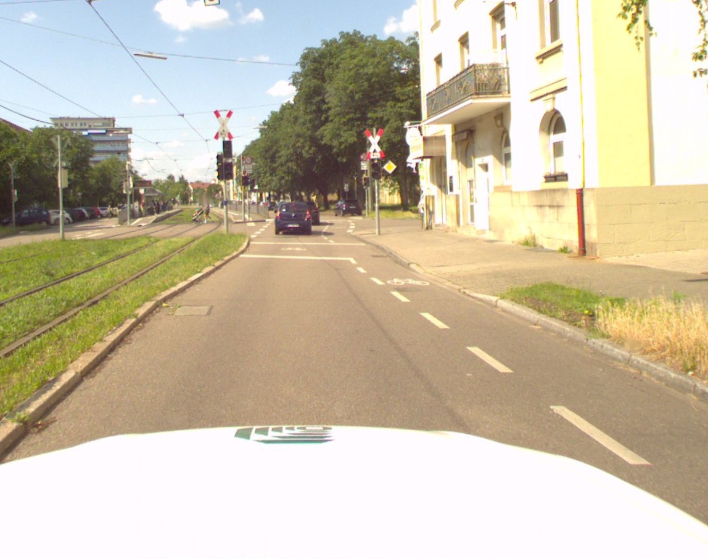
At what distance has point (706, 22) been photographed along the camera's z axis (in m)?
5.47

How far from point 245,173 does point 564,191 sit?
1121 inches

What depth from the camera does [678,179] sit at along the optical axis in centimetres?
1429

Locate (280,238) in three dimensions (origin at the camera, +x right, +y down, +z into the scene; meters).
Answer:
(-3.08, -1.68, 24.12)

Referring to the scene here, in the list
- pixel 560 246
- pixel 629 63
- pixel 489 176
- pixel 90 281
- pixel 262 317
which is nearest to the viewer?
pixel 262 317

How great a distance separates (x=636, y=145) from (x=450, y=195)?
10516 mm

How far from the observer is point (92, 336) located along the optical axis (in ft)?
20.0

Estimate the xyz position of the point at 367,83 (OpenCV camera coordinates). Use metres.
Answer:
(0.89, -14.28, 43.20)

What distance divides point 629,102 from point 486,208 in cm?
805

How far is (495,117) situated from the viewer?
63.4ft

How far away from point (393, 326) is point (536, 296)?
106 inches

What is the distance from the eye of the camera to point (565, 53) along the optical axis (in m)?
14.8

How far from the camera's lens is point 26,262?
15.0 m

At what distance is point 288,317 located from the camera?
797 cm

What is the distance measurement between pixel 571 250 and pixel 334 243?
866 cm

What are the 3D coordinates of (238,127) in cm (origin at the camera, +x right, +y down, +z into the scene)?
(-489, -627, 2420)

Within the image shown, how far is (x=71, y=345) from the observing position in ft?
19.3

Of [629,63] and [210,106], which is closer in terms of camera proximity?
[629,63]

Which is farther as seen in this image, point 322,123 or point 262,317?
point 322,123

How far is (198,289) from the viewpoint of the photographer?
10.0 meters

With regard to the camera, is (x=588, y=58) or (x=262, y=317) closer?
(x=262, y=317)

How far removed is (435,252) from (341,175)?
164ft

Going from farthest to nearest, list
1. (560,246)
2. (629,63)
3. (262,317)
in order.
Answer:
(560,246), (629,63), (262,317)
